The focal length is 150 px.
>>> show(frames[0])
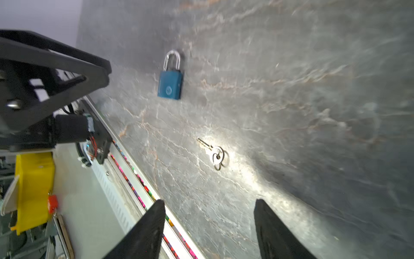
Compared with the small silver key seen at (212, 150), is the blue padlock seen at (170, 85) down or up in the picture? up
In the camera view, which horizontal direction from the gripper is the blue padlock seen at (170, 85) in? left
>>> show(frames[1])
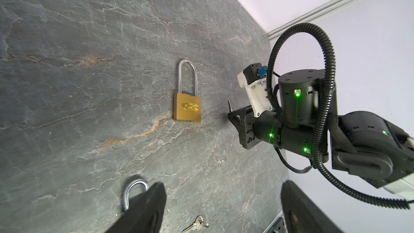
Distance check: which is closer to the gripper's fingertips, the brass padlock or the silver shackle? brass padlock
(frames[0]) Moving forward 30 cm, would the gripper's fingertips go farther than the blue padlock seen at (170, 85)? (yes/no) yes
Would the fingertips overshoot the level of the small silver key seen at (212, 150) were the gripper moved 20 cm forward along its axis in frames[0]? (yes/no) yes
